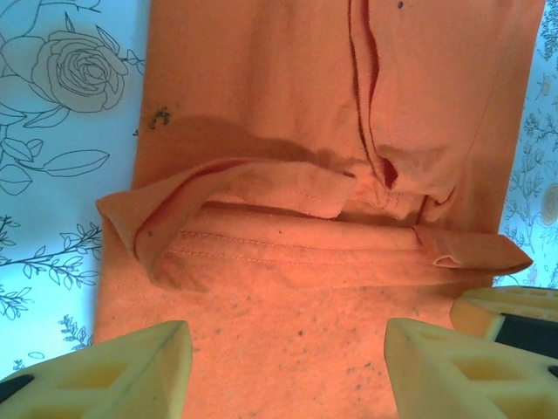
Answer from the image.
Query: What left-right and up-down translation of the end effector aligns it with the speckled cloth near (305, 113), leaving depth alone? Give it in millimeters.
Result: right: 9 mm, up: 43 mm
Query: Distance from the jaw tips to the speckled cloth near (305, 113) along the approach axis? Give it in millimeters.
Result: ~91 mm
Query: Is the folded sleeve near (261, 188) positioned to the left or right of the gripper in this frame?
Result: left
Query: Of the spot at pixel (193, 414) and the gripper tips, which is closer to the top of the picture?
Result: the gripper tips
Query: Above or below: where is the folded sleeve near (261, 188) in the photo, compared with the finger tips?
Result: above
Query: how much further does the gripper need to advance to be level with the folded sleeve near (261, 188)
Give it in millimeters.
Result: ~60 mm
